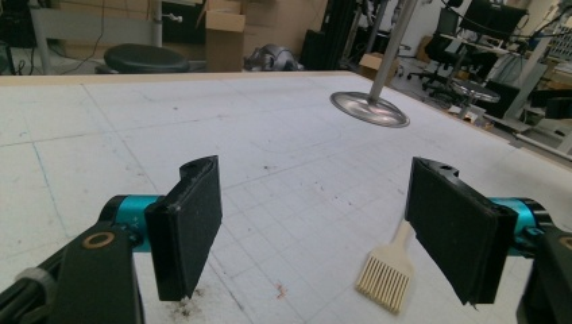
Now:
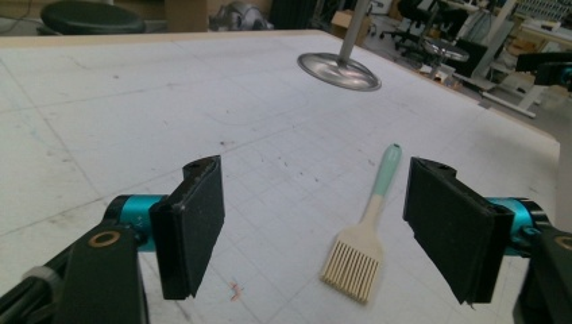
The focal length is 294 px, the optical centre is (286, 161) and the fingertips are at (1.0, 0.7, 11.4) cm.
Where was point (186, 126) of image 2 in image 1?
[235, 151]
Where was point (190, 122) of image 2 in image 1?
[238, 148]
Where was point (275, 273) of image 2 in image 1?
[315, 279]
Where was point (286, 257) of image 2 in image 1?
[324, 267]
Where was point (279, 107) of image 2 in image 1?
[315, 139]
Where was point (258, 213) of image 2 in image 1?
[298, 228]
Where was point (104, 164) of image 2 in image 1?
[170, 178]
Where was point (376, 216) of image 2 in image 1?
[405, 238]
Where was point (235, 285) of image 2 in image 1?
[280, 286]
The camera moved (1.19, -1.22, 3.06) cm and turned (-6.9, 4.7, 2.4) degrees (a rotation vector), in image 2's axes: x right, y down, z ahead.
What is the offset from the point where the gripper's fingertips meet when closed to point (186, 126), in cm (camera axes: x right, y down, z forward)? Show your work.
Same point in image 1: (235, 151)
Lens distortion: small
Corrected for the turn = (235, 151) rotated by (6.9, -4.7, -2.4) degrees = (208, 117)
Parallax in x = 208 - 186 = 22 px
Pixels from centre = 208 - 286 = -78 px
Depth = (focal length * move right - pixels from centre * move ahead) / parallax = (294 * 1.19 - (-78) * 3.06) / 22 = (349.86 - (-238.68)) / 22 = 588.54 / 22 = 26.8 cm
Right of the camera = (x - centre x) * depth / focal length = (186 - 286) * 26.8 / 294 = -9.1 cm
Down from the camera = (y - centre y) * depth / focal length = (126 - 161) * 26.8 / 294 = -3.2 cm
From the fingertips = (right, down, depth) - fingertips = (-9.1, -3.2, 26.8) - (1.0, 0.7, 11.4) = (-10.1, -3.9, 15.4) cm
Between the fingers? no
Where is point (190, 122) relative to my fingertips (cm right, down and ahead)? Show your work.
Same point in image 1: (238, 148)
Lens distortion: small
Corrected for the turn = (238, 148) rotated by (6.9, -4.7, -2.4) degrees = (211, 114)
Parallax in x = 211 - 190 = 21 px
Pixels from centre = 211 - 286 = -75 px
Depth = (focal length * move right - pixels from centre * move ahead) / parallax = (294 * 1.19 - (-75) * 3.06) / 21 = (349.86 - (-229.5)) / 21 = 579.36 / 21 = 27.6 cm
Right of the camera = (x - centre x) * depth / focal length = (190 - 286) * 27.6 / 294 = -9.0 cm
Down from the camera = (y - centre y) * depth / focal length = (122 - 161) * 27.6 / 294 = -3.7 cm
From the fingertips = (right, down, depth) - fingertips = (-9.0, -3.7, 27.6) - (1.0, 0.7, 11.4) = (-10.0, -4.4, 16.2) cm
Between the fingers? no
